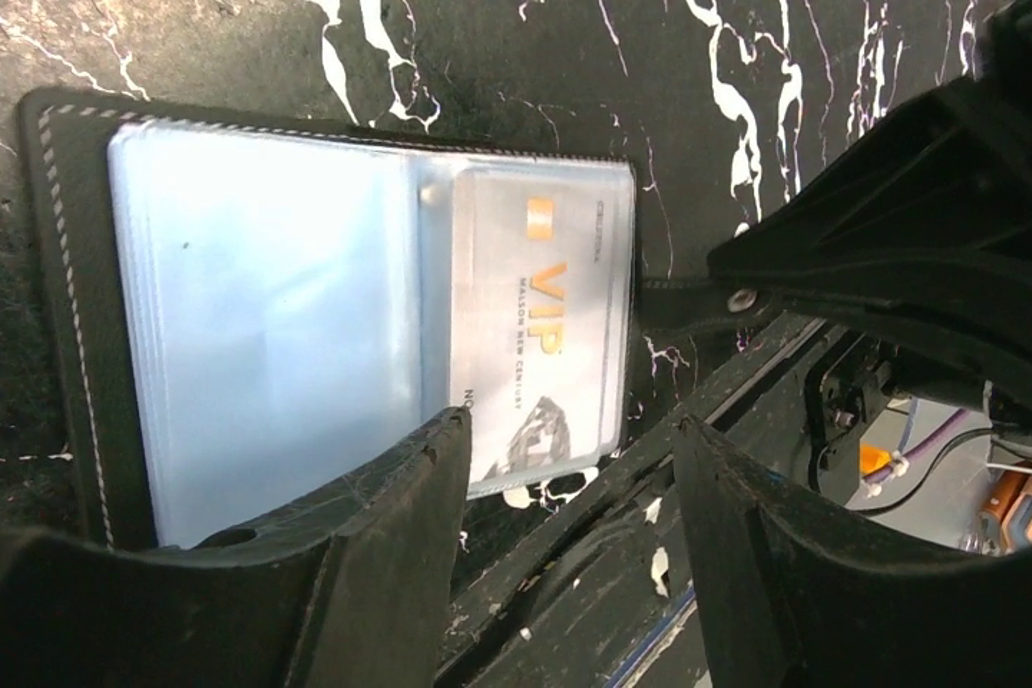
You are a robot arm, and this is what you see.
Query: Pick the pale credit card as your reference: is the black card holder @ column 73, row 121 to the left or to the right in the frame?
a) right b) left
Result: b
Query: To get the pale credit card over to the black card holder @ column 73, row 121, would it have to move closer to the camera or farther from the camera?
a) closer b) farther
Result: a
